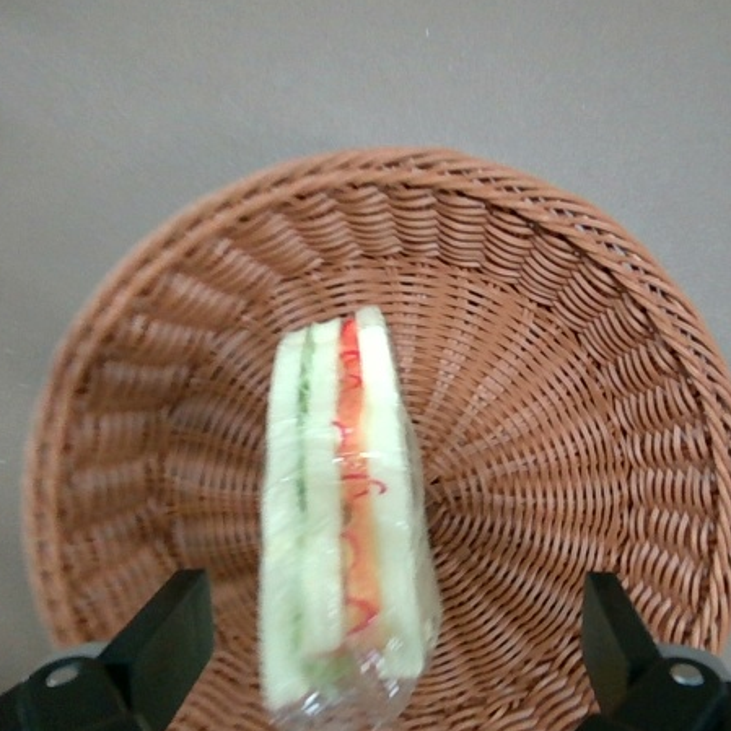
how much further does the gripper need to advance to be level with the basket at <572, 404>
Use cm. 13.2
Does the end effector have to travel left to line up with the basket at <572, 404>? Nope.
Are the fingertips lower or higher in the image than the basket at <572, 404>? Lower.
